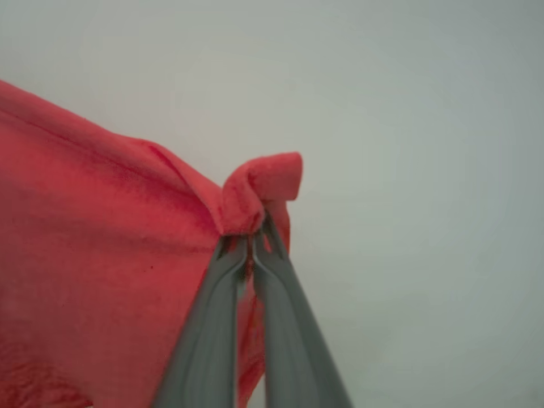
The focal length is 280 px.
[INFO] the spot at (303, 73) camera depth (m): 0.234
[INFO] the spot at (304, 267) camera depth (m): 0.281
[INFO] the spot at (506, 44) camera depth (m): 0.234
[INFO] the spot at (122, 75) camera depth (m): 0.239
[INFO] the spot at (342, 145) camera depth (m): 0.248
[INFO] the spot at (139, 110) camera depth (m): 0.246
